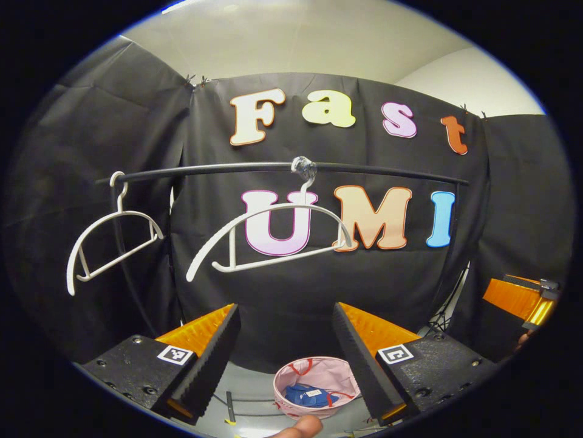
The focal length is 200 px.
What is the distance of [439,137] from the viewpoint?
654mm

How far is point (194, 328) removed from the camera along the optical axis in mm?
99

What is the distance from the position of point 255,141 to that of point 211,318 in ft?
2.715

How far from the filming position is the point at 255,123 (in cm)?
77.7

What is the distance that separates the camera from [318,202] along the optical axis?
2.515ft

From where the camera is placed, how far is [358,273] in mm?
757

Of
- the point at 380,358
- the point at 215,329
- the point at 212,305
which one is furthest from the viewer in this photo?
the point at 212,305

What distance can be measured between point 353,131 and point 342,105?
0.158 m

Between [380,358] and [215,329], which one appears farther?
[215,329]

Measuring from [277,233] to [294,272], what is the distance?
7.81 inches

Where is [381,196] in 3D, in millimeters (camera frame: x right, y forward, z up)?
(367, 726, 104)

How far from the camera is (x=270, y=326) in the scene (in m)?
0.798

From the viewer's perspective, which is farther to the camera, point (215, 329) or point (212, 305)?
point (212, 305)

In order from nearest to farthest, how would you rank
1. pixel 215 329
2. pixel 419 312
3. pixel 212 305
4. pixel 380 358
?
pixel 380 358 < pixel 215 329 < pixel 419 312 < pixel 212 305

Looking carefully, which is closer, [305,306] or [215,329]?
[215,329]

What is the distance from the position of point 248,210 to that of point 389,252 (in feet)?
2.092

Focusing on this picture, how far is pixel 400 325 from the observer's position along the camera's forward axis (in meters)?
0.674

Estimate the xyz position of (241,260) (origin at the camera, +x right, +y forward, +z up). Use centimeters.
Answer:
(-21.4, 79.0, -19.8)

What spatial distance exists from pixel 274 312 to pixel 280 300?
81mm

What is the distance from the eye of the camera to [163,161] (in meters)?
0.646

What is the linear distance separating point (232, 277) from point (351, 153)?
78.0cm

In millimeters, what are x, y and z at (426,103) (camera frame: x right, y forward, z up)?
(723, 664, 704)

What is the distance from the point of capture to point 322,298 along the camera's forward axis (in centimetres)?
77.7
